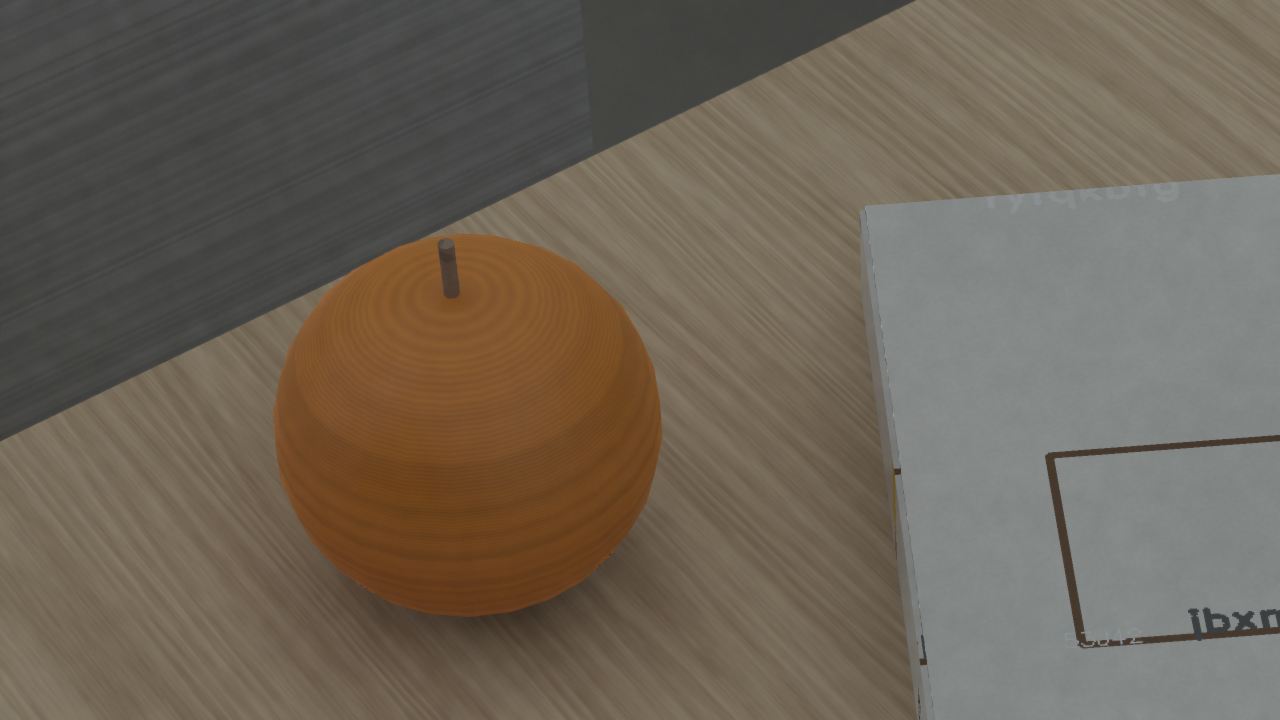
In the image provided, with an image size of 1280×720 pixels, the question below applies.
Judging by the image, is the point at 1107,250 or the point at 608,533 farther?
the point at 1107,250

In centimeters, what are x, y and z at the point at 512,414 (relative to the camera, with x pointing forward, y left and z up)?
(60.8, 1.9, -0.8)

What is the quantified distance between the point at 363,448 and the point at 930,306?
4.13 inches

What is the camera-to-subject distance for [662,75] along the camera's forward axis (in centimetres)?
205.1

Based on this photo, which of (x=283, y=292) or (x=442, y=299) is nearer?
(x=442, y=299)

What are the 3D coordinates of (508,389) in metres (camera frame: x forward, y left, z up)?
(0.609, 0.020, -0.004)

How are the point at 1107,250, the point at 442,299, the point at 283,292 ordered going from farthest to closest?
the point at 283,292 > the point at 1107,250 > the point at 442,299

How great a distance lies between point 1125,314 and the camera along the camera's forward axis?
0.657 metres

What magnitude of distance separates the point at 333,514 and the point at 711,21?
4.850 ft

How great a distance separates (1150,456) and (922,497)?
37 millimetres

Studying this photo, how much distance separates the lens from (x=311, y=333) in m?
0.625

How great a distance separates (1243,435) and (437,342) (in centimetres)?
12.8

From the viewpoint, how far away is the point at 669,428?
674 millimetres

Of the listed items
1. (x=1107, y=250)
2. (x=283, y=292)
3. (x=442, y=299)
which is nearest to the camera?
(x=442, y=299)

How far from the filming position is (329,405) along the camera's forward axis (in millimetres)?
615

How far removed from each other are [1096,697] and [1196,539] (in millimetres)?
36

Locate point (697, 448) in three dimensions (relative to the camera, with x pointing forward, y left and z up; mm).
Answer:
(670, -10, -15)

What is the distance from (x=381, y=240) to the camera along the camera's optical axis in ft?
3.713

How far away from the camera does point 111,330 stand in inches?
42.96

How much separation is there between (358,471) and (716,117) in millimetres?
146

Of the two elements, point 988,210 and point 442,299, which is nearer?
point 442,299

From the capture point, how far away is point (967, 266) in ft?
2.190

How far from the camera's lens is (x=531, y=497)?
24.04 inches
